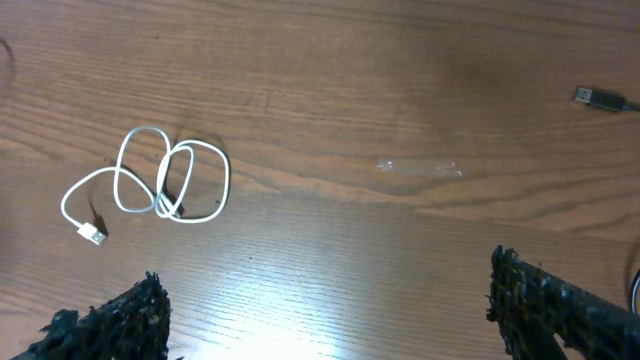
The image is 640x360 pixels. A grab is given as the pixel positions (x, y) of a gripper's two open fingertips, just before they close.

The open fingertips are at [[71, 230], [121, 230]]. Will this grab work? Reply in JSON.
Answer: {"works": true}

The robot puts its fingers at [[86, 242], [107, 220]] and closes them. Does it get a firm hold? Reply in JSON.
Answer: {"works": true}

